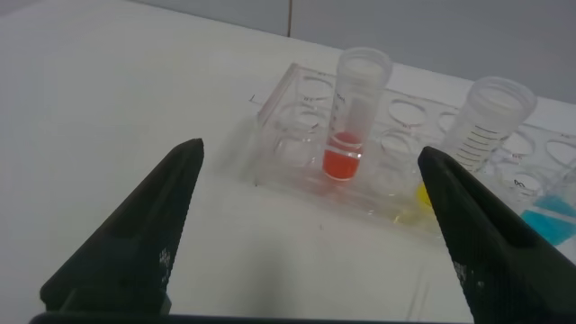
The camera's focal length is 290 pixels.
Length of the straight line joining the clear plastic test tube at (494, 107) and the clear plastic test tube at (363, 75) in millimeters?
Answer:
70
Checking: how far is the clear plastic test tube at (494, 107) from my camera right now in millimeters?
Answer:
151
